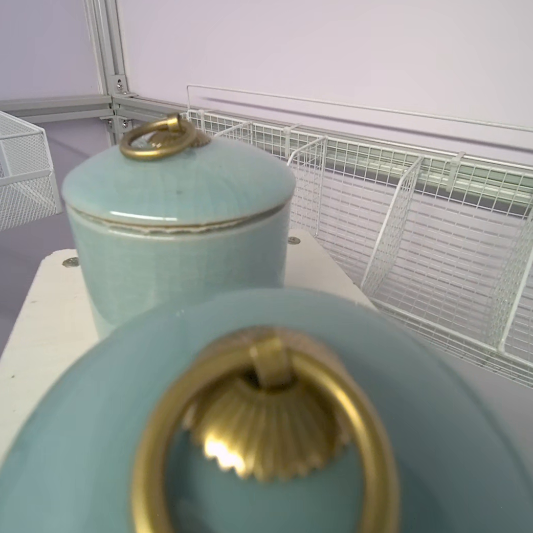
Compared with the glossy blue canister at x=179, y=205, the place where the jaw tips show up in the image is lower.
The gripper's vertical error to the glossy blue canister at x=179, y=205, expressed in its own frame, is 6cm up.
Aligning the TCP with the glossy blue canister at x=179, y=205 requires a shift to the left.
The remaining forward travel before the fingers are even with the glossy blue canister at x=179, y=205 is 3cm.
